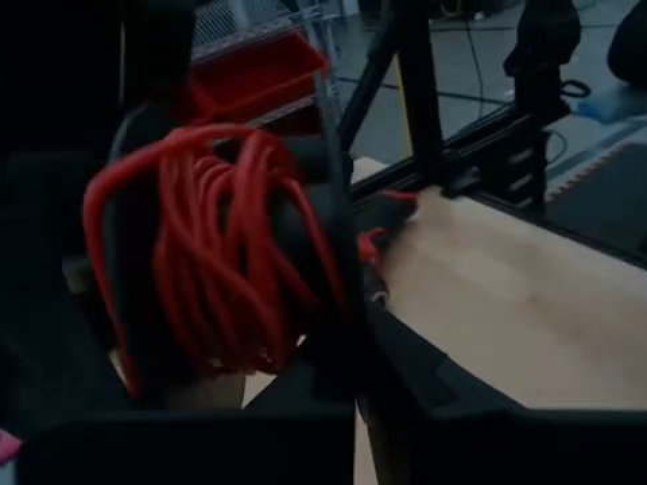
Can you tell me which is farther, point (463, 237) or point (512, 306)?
point (463, 237)

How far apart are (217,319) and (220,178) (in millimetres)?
32

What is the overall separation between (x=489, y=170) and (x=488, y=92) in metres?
2.64

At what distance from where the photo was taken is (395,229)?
0.54m

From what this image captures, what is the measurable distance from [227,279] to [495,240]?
45.6cm

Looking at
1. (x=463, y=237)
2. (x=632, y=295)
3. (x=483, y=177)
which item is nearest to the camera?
(x=632, y=295)

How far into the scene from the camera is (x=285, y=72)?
1.99 meters

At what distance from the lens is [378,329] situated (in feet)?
0.28

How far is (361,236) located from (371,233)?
13mm

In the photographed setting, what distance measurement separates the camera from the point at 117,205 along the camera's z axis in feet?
0.30

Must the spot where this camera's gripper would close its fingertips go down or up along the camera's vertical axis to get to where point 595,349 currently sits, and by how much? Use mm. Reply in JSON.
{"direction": "down", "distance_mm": 66}

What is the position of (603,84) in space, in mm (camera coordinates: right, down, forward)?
(449, -254, 696)

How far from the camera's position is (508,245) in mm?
481

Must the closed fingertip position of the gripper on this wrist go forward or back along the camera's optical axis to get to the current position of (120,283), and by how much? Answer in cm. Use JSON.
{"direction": "back", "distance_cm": 1.8}

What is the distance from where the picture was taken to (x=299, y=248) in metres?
0.10

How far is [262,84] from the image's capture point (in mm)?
1947

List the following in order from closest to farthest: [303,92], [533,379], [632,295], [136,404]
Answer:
[136,404] → [533,379] → [632,295] → [303,92]

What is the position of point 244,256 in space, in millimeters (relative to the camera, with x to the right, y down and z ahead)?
(-17, 3, 95)

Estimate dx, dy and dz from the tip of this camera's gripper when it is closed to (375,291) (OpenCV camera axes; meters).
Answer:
(0.040, 0.028, 0.316)

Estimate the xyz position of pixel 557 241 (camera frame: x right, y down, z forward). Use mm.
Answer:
(250, -1, 464)

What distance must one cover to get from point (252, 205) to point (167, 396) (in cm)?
4.6

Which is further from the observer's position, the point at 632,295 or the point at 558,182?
the point at 558,182

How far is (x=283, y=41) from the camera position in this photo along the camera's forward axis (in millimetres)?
1956

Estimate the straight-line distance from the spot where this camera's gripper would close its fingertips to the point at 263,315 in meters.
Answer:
0.03

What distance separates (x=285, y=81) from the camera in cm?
199.0

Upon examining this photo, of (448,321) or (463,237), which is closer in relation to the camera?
(448,321)

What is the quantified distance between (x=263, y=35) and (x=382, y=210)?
5.370 ft
